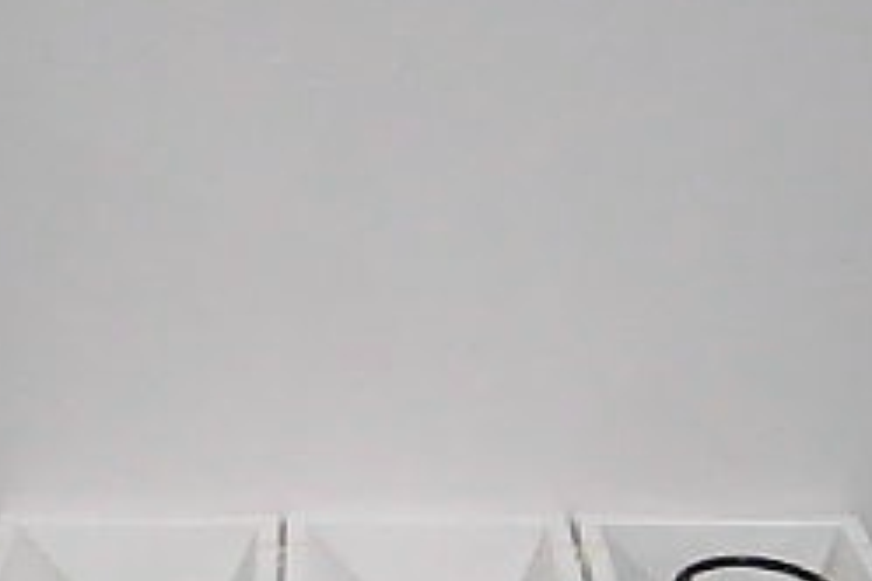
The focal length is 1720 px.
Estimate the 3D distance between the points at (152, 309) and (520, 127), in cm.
21.0
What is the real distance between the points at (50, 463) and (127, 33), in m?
0.232
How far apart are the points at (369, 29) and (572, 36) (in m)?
0.099
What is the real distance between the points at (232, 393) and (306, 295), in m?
0.066
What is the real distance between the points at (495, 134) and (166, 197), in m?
0.168
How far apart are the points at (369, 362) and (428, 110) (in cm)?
13.5
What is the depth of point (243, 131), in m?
0.858
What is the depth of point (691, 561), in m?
0.936
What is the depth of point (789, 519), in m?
0.939
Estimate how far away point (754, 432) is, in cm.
91.9
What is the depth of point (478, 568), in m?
0.940
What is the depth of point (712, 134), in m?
0.859
